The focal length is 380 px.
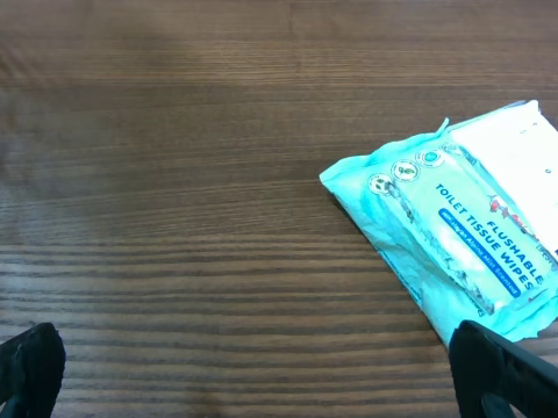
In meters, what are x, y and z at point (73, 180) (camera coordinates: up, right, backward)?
(0.017, -0.123, -0.219)

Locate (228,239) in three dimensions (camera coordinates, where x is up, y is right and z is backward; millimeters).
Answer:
(-17, -29, -212)

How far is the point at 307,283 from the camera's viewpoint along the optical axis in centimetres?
20.5

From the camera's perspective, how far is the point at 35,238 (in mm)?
199

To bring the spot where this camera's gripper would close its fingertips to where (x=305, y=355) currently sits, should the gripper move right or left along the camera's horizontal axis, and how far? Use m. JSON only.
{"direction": "right", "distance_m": 0.019}

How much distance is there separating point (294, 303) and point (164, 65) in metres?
0.197

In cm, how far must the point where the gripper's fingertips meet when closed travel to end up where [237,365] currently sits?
9.7

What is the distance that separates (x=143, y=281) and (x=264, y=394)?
8.3 centimetres

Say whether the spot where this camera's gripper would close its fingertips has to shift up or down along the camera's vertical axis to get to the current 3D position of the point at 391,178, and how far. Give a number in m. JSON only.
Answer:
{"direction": "up", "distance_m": 0.050}

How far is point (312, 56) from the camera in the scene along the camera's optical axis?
29.6 cm

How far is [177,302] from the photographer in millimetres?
192

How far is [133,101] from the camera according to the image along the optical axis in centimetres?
25.4

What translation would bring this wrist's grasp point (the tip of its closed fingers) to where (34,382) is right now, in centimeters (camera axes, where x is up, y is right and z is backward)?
(-0.5, -4.8, 1.5)

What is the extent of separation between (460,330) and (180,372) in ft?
0.434

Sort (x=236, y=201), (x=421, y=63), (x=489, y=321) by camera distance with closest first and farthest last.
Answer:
(x=489, y=321) < (x=236, y=201) < (x=421, y=63)

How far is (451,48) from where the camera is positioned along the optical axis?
320mm

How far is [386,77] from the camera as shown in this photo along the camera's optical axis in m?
0.293

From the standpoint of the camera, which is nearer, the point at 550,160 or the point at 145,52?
the point at 550,160

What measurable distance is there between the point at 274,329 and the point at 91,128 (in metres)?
0.173

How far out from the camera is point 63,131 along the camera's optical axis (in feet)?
0.774

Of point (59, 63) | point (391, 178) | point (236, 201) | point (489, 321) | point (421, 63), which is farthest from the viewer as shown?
point (421, 63)

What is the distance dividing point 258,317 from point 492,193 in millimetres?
134

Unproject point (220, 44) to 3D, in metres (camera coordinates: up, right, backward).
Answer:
(0.129, -0.046, -0.293)

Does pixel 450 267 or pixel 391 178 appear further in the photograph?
pixel 391 178

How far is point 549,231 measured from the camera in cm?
21.5

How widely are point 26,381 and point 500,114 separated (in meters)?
0.275

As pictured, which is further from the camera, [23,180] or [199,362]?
[23,180]
